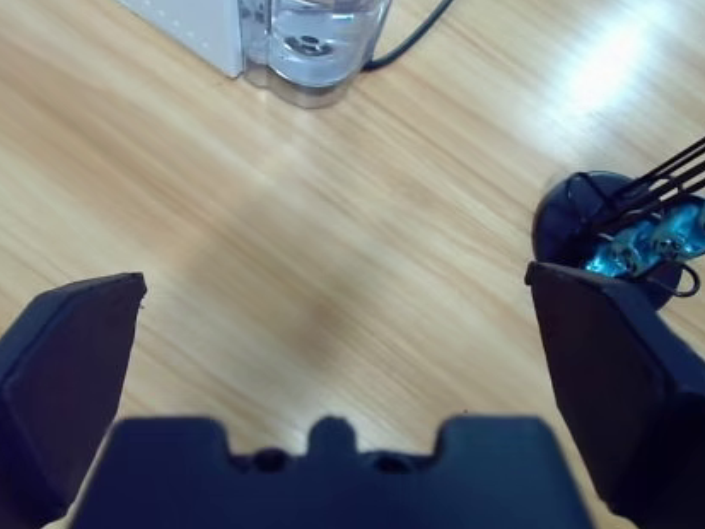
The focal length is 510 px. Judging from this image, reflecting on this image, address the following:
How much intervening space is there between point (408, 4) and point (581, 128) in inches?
6.37

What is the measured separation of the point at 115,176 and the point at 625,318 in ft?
1.056

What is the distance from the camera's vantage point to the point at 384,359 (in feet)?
1.070

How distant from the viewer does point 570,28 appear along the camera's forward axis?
42.5 centimetres

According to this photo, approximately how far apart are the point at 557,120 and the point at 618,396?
35.8 centimetres

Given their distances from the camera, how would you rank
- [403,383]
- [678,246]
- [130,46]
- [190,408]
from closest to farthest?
1. [678,246]
2. [190,408]
3. [403,383]
4. [130,46]

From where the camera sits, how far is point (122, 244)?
0.317 metres

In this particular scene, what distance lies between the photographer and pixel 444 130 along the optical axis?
14.98 inches

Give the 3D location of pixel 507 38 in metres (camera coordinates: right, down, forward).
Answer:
(0.120, -0.174, 0.412)

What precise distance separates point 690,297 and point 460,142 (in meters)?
0.202

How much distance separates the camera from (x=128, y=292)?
0.110 meters

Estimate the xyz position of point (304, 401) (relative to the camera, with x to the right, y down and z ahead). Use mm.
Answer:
(-30, 86, 309)

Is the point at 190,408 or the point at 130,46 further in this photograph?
the point at 130,46

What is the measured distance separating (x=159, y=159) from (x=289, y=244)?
10.3 cm

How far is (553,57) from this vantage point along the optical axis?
41.4cm

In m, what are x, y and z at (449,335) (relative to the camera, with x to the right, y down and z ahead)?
(0.065, 0.047, 0.338)

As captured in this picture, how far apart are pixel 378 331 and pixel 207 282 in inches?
4.51

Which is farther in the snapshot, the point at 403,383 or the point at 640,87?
the point at 640,87

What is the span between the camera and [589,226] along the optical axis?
362 millimetres

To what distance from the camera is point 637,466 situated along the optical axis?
0.080 m

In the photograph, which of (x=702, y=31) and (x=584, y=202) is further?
(x=702, y=31)

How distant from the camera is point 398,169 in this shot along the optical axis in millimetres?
366

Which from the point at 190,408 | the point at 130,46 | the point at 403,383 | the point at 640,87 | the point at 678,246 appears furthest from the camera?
the point at 640,87
